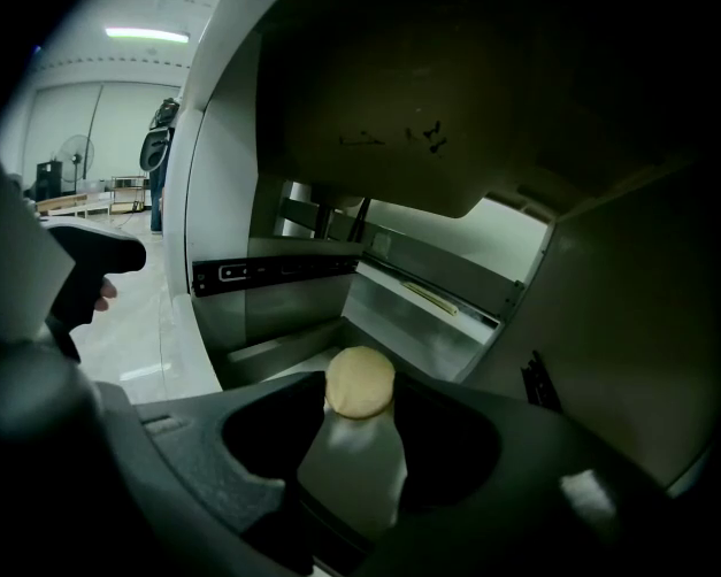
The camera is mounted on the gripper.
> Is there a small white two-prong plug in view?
nope
